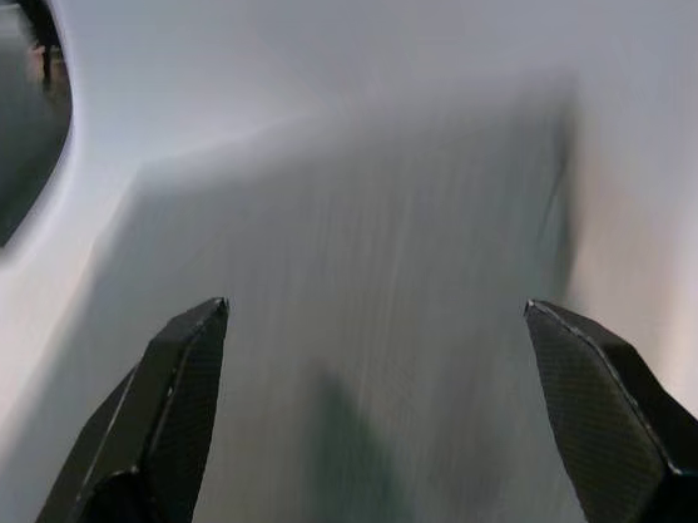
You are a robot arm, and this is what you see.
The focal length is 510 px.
depth from camera for point (548, 200)
0.237 metres.
So how far away from us is point (649, 422) in this picture?
0.073 metres.
Find the distance between point (623, 371) and the camera.
0.080 metres.
